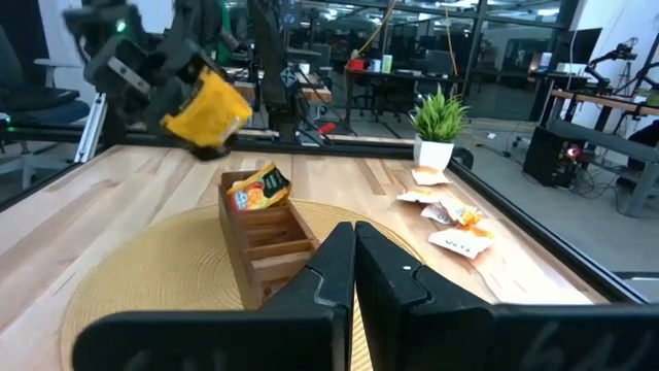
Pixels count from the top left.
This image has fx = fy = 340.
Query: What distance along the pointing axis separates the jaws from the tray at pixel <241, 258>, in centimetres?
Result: 16.9 cm
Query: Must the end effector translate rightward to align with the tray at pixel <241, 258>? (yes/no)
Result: No
